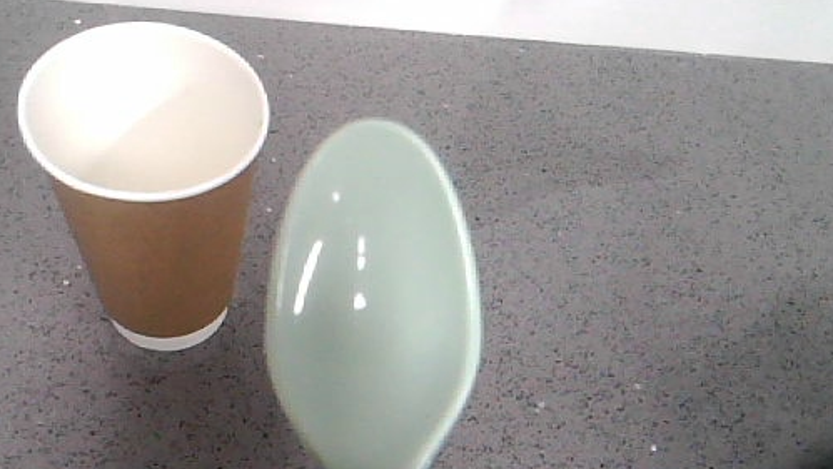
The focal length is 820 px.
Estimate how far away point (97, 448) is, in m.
0.37
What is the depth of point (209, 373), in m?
0.40
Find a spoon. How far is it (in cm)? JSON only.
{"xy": [373, 346], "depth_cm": 12.4}
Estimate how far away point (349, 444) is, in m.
0.12
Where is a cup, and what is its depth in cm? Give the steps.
Location: (142, 114)
Opposite edges: (102, 27), (231, 295)
Apparent span = sqrt((231 - 102)^2 + (295 - 27)^2) = 297 px
Physical span: about 12.5 cm
Distance from the camera = focal length * physical span / apparent span = 820 * 12.5 / 297 = 34.5 cm
